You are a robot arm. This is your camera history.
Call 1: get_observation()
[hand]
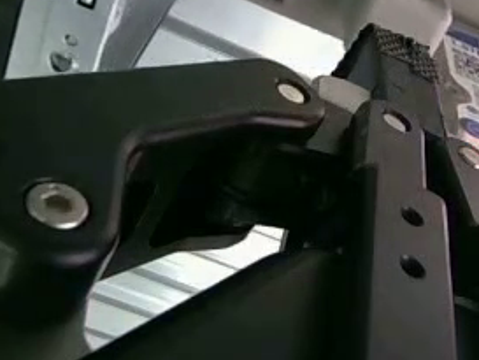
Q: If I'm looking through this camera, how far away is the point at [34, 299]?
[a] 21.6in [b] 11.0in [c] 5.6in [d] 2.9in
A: d
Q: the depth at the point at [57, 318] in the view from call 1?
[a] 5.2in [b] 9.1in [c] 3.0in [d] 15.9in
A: c
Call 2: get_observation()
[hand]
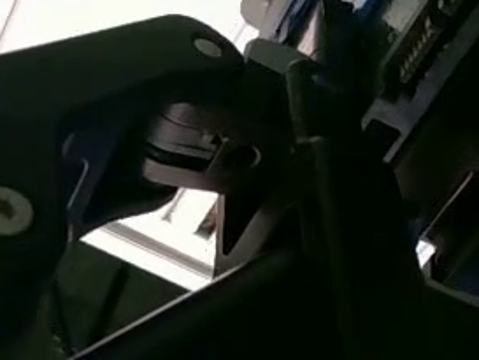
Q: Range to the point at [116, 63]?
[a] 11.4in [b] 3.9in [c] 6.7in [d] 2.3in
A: b
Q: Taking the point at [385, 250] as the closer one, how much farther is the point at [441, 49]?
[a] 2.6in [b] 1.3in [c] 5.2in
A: b
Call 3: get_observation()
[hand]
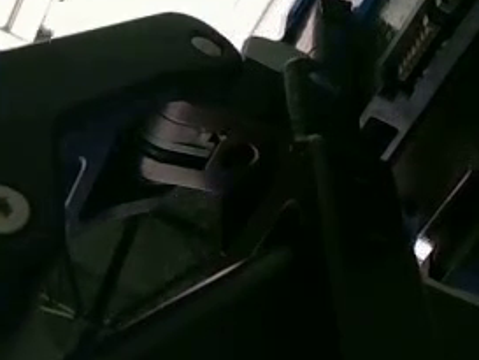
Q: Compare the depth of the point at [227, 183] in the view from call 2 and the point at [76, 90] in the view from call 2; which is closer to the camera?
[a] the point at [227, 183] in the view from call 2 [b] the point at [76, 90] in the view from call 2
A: b
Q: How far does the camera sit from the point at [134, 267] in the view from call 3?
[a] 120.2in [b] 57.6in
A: b
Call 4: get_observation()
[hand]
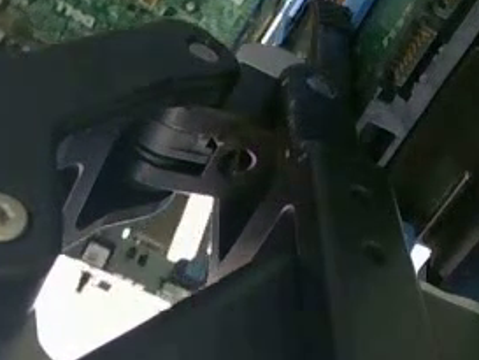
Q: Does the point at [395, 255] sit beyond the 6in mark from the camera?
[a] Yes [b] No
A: b
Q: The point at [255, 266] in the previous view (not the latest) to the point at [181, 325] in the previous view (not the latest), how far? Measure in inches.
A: 0.5in
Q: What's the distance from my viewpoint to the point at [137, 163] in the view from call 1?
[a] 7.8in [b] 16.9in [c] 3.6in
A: c
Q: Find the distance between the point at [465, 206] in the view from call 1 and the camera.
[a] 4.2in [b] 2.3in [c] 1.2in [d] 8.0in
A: a
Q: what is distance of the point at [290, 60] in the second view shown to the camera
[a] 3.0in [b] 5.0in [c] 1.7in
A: b
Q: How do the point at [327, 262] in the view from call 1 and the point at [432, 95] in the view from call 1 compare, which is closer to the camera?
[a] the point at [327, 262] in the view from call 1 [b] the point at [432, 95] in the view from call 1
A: a
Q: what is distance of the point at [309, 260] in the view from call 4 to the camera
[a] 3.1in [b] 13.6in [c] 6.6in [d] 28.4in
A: a
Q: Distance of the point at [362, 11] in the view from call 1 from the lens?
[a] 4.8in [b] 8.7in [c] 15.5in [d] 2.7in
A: b
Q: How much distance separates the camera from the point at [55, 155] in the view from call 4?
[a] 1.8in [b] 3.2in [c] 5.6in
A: b
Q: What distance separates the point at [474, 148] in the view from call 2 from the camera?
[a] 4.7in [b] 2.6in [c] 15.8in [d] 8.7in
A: a
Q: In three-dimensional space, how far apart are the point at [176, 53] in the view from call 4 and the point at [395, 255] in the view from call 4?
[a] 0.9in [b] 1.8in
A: b
